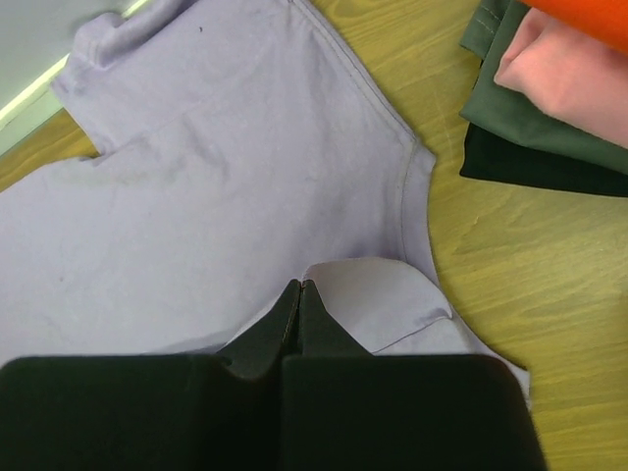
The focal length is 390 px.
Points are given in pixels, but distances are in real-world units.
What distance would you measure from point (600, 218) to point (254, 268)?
25.3 cm

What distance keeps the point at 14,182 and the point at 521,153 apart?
0.483m

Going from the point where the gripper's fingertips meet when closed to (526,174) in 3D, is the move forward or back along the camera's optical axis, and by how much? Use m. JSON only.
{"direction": "forward", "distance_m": 0.066}

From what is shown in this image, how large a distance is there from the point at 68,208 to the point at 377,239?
0.318 metres

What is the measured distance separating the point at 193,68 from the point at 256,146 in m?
0.080

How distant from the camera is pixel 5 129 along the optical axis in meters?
0.387

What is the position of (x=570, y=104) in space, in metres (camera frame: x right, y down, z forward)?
(0.113, -0.059, 0.170)

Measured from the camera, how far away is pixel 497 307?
274 mm

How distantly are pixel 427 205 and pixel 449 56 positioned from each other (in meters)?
0.097

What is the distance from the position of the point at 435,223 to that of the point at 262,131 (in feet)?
0.483

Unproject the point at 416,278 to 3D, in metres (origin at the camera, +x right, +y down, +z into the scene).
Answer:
(0.071, 0.029, 0.275)

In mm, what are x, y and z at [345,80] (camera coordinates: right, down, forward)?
(20, -109, 268)

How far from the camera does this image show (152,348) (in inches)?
15.90

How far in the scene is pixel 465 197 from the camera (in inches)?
10.30

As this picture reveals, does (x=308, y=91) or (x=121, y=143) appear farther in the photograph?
(x=121, y=143)

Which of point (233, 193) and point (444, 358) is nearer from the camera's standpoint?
point (444, 358)

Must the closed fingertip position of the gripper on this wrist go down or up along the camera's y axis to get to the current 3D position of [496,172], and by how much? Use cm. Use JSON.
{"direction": "up", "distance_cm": 5.7}

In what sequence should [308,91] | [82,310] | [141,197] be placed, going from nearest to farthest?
[308,91] → [141,197] → [82,310]

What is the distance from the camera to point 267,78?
28.6 cm

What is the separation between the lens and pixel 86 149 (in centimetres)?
36.5

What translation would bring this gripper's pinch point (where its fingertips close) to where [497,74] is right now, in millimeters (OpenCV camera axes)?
(92, -98, 33)

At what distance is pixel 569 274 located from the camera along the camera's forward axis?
0.252 metres

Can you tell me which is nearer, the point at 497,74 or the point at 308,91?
the point at 497,74

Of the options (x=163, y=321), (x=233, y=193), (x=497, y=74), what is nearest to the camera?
(x=497, y=74)

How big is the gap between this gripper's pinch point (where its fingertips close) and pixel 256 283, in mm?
194

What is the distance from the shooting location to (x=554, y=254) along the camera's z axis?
0.252 metres

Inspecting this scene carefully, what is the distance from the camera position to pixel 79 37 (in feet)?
1.032
